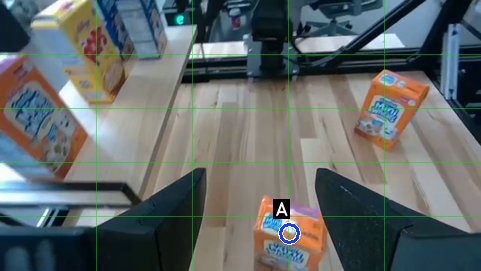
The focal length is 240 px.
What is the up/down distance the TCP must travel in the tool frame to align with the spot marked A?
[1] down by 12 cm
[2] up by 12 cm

[1] down by 12 cm

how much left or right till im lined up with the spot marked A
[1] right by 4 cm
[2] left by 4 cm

[1] right by 4 cm

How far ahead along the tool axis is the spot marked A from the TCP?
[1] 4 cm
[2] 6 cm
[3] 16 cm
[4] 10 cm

[4] 10 cm

